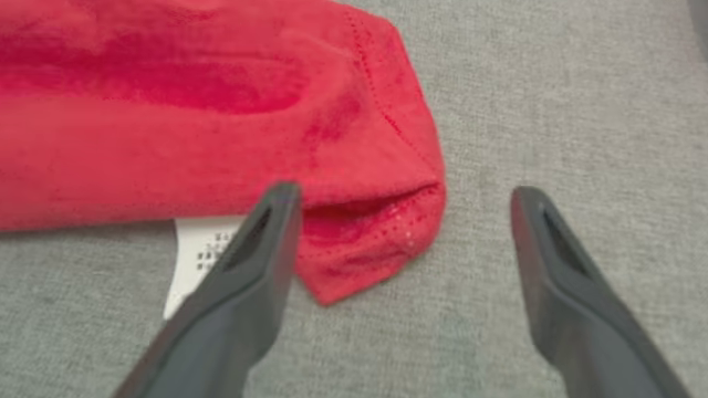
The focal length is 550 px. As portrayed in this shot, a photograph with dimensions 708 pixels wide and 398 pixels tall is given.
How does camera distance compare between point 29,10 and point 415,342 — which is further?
point 29,10

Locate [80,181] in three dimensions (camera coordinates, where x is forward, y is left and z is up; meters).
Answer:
(0.144, 0.069, 0.005)

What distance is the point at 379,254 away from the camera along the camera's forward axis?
5.44 inches

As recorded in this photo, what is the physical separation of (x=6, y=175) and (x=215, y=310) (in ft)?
0.314

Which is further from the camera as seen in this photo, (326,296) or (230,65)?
(230,65)

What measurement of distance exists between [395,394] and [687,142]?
129 millimetres

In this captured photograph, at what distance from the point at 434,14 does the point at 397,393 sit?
0.467 feet

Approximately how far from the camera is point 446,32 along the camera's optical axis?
7.84 inches

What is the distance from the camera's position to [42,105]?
15.7 cm

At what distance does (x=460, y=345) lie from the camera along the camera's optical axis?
13.1 centimetres

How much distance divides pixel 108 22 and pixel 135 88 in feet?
0.063

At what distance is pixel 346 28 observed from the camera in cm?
17.4

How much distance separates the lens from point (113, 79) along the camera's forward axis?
16.1 centimetres

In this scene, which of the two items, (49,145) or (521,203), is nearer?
(521,203)

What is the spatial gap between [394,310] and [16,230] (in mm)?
100

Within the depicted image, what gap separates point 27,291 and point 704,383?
0.167 metres

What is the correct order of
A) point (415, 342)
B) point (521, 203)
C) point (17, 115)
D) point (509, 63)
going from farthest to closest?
1. point (509, 63)
2. point (17, 115)
3. point (415, 342)
4. point (521, 203)

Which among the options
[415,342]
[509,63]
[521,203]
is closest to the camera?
[521,203]

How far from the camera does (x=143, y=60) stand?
159 millimetres

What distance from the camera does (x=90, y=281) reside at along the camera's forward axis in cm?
14.1

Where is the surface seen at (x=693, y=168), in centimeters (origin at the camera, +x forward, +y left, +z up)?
(16.4, -11.0, 1.0)

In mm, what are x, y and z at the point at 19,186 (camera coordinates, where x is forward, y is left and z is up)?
(144, 84, 3)

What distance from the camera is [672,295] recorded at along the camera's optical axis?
139 mm
